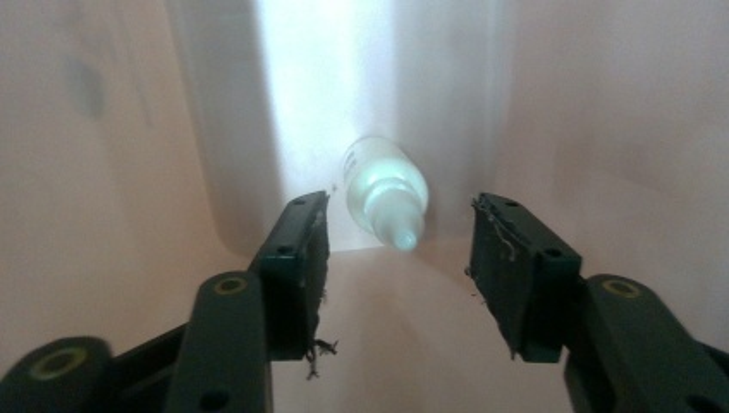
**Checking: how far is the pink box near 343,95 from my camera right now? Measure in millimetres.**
Approximately 172 millimetres.

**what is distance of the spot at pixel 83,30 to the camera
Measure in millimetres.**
Approximately 134 millimetres.

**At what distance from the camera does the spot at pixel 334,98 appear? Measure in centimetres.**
Approximately 17.3 centimetres.

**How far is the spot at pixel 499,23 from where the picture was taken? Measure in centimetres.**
Approximately 16.5 centimetres.

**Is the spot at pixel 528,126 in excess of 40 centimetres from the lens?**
No.

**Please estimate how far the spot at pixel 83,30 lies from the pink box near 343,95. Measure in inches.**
Approximately 3.9 inches.

